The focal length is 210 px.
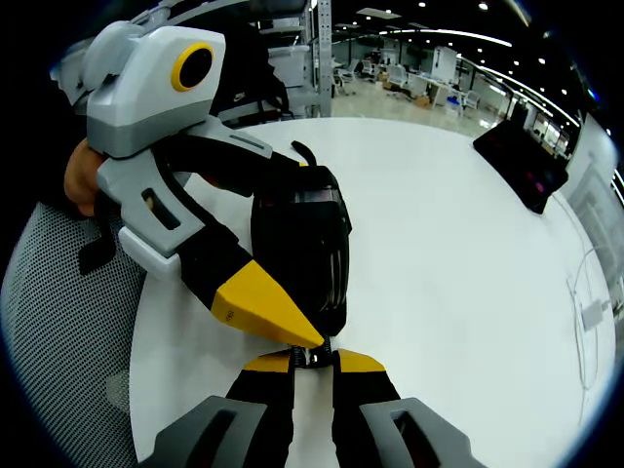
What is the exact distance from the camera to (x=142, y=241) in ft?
0.208

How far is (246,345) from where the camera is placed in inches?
5.17

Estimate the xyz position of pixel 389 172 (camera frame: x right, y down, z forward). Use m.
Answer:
(0.097, -0.099, 0.240)

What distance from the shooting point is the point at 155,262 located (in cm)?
6.5

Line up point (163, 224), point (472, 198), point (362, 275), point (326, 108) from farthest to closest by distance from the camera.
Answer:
1. point (326, 108)
2. point (472, 198)
3. point (362, 275)
4. point (163, 224)

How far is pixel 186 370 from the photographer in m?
0.115

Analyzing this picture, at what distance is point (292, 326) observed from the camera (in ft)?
0.272

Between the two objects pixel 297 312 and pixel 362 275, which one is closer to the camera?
pixel 297 312

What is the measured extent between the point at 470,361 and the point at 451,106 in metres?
4.743

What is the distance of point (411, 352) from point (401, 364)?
0.012 m

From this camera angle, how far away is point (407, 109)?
8.085 ft

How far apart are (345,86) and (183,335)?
4556 mm

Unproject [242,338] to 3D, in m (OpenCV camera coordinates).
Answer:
(-0.052, 0.065, 0.134)

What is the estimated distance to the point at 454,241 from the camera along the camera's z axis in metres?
0.175

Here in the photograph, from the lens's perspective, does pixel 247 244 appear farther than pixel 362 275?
Yes

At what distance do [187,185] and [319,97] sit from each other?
0.802m

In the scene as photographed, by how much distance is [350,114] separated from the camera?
7.178 ft
